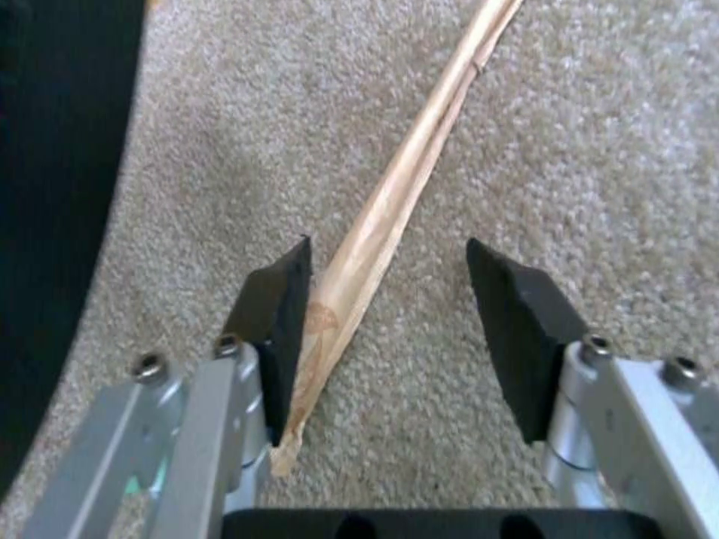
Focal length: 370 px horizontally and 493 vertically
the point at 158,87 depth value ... 258 mm
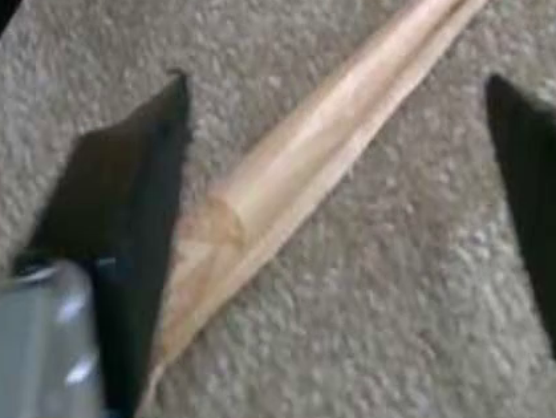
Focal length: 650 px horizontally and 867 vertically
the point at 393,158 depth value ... 175 mm
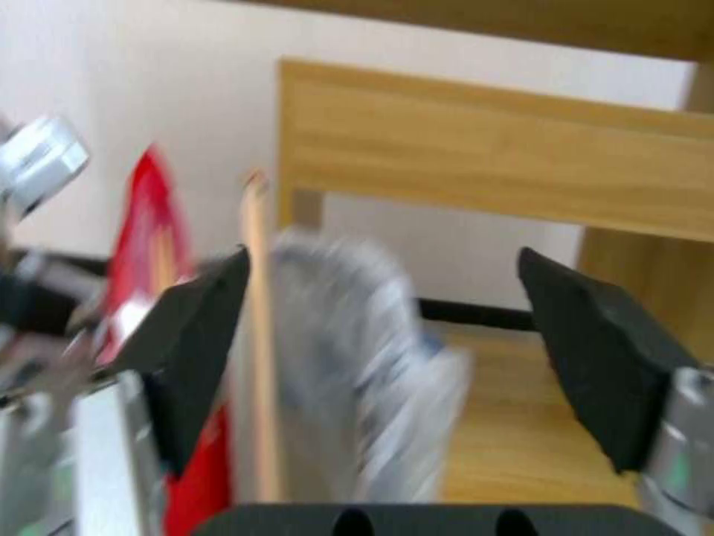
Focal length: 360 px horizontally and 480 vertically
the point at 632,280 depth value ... 582 mm
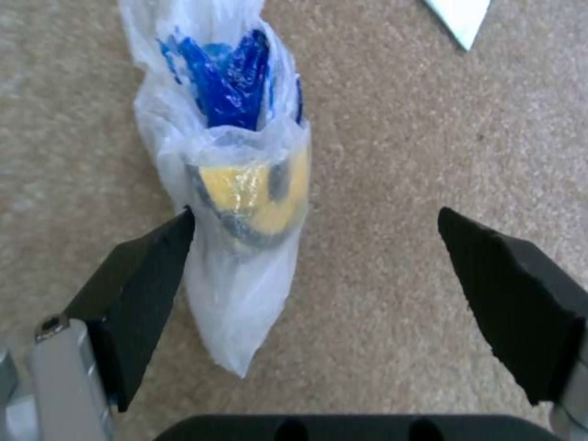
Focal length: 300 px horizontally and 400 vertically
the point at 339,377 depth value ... 155 mm
